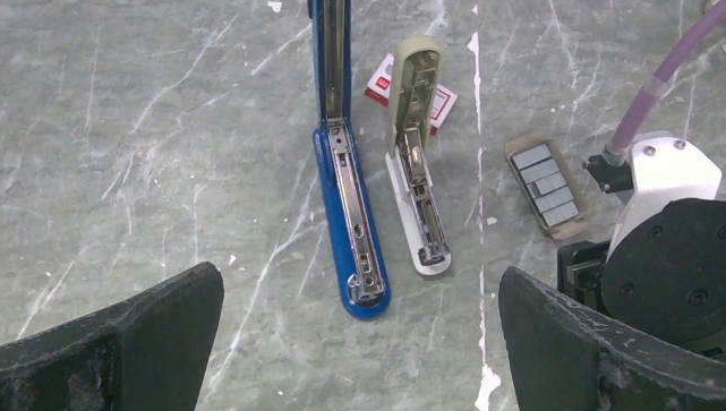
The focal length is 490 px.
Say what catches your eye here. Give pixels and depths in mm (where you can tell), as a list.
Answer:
- red-and-white box [379,82]
- stapler [347,204]: 358 mm
- beige bar [417,170]: 361 mm

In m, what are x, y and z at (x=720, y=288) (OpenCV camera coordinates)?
(0.113, 0.026, 0.149)

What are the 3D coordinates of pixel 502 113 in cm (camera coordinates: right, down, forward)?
(12.2, -8.0, 42.4)

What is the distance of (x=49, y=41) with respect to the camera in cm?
39.5

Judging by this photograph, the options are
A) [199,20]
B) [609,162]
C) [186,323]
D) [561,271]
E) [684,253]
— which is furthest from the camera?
[199,20]

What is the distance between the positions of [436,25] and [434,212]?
18.1 cm

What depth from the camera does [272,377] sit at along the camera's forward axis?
34.5 cm

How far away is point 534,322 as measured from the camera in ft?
0.38

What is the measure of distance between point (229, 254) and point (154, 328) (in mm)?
266

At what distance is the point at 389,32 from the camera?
0.43m

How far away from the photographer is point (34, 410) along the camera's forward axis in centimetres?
6.9

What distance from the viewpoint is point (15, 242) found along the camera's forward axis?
350 mm

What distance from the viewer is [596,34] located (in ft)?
1.51

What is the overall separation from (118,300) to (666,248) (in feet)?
1.10

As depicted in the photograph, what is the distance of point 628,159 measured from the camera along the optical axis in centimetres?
25.6

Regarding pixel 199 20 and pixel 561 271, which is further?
pixel 199 20

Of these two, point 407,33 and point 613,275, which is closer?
point 613,275

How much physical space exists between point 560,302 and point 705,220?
98mm
